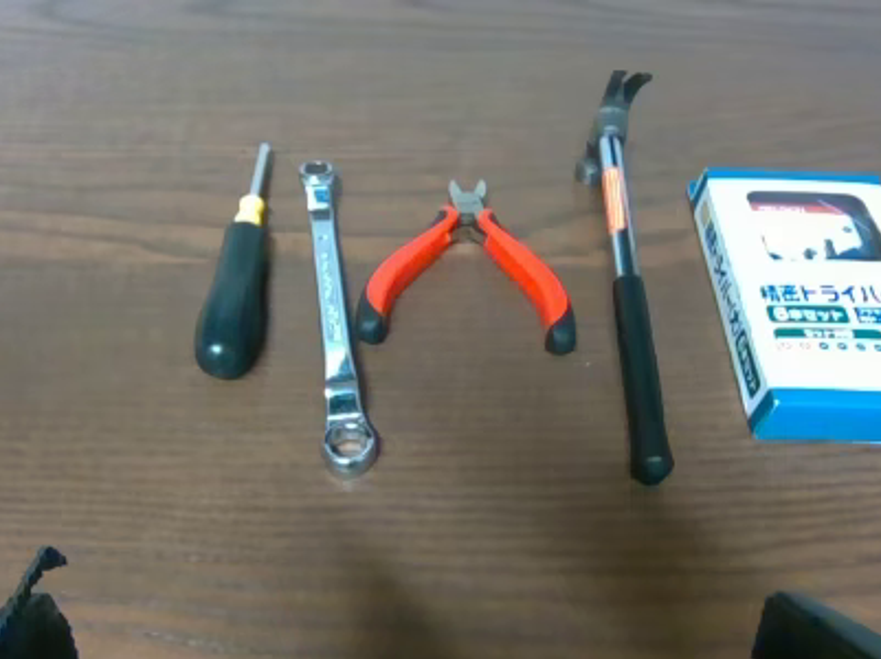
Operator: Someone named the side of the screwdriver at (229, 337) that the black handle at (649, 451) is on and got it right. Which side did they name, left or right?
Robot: right
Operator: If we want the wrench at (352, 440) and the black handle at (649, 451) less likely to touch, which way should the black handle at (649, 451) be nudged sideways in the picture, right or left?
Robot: right
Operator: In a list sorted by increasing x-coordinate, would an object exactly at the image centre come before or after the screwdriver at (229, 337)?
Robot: after
